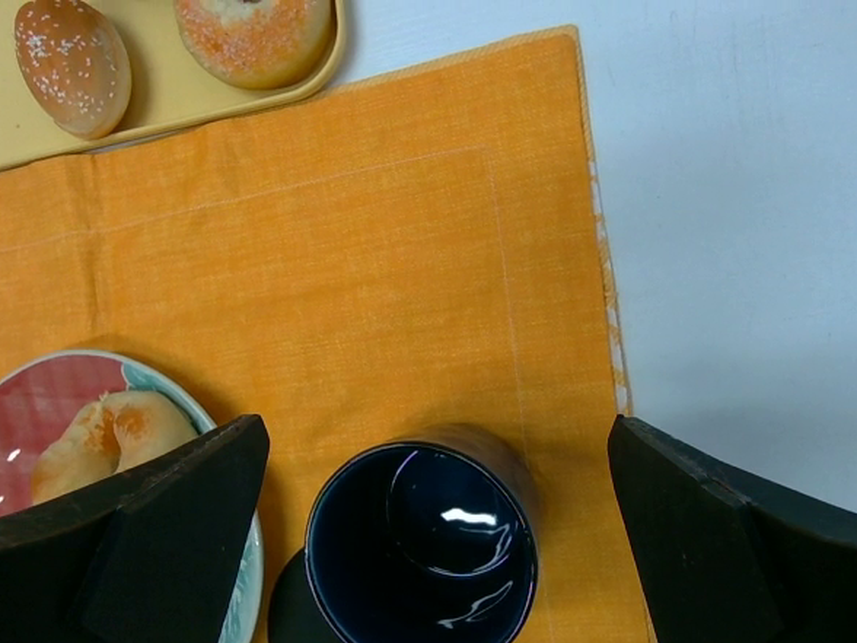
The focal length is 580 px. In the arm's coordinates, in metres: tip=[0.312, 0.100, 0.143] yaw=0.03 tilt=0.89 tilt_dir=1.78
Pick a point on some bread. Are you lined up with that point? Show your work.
Bread: at (258, 44)
Spot straight below the gripper: (498, 392)
Error right in the picture ≈ -0.114 m
Error up in the picture ≈ 0.174 m
Picture right, in the arm's axes = (cos(yaw), sin(yaw)) = (cos(0.03), sin(0.03)) = (1.000, 0.030)
Picture up, in the arm's axes = (-sin(yaw), cos(yaw)) = (-0.030, 1.000)
Move = error right × picture right + error up × picture up = -0.114 × (1.000, 0.030) + 0.174 × (-0.030, 1.000) = (-0.119, 0.171) m
Target = tip + move = (0.312, 0.100) + (-0.119, 0.171) = (0.193, 0.271) m
Distance to move = √((-0.119)² + 0.171²) = 0.208 m
Lined up (within 0.02 m)? 0.208 ≥ 0.02, so no
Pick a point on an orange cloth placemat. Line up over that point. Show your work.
Orange cloth placemat: at (359, 266)
Spot straight below the gripper: (498, 392)
Error right in the picture ≈ -0.072 m
Error up in the picture ≈ 0.066 m
Picture right, in the arm's axes = (cos(yaw), sin(yaw)) = (cos(0.03), sin(0.03)) = (1.000, 0.030)
Picture up, in the arm's axes = (-sin(yaw), cos(yaw)) = (-0.030, 1.000)
Move = error right × picture right + error up × picture up = -0.072 × (1.000, 0.030) + 0.066 × (-0.030, 1.000) = (-0.074, 0.064) m
Target = tip + move = (0.312, 0.100) + (-0.074, 0.064) = (0.238, 0.164) m
Distance to move = √((-0.074)² + 0.064²) = 0.098 m
Lined up to begin with (within 0.02 m)? 0.098 ≥ 0.02, so no
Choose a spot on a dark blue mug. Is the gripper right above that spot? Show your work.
Dark blue mug: at (424, 554)
Spot straight below the gripper: (498, 392)
Error right in the picture ≈ -0.036 m
Error up in the picture ≈ -0.081 m
Picture right, in the arm's axes = (cos(yaw), sin(yaw)) = (cos(0.03), sin(0.03)) = (1.000, 0.030)
Picture up, in the arm's axes = (-sin(yaw), cos(yaw)) = (-0.030, 1.000)
Move = error right × picture right + error up × picture up = -0.036 × (1.000, 0.030) + (-0.081) × (-0.030, 1.000) = (-0.034, -0.082) m
Target = tip + move = (0.312, 0.100) + (-0.034, -0.082) = (0.278, 0.018) m
Distance to move = √((-0.034)² + (-0.082)²) = 0.089 m
Lined up (within 0.02 m)? 0.089 ≥ 0.02, so no
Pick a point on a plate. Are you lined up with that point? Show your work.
Plate: at (25, 411)
Spot straight below the gripper: (498, 392)
Error right in the picture ≈ -0.271 m
Error up in the picture ≈ -0.012 m
Picture right, in the arm's axes = (cos(yaw), sin(yaw)) = (cos(0.03), sin(0.03)) = (1.000, 0.030)
Picture up, in the arm's axes = (-sin(yaw), cos(yaw)) = (-0.030, 1.000)
Move = error right × picture right + error up × picture up = -0.271 × (1.000, 0.030) + (-0.012) × (-0.030, 1.000) = (-0.271, -0.020) m
Target = tip + move = (0.312, 0.100) + (-0.271, -0.020) = (0.041, 0.080) m
Distance to move = √((-0.271)² + (-0.020)²) = 0.272 m
Lined up (within 0.02 m)? 0.272 ≥ 0.02, so no
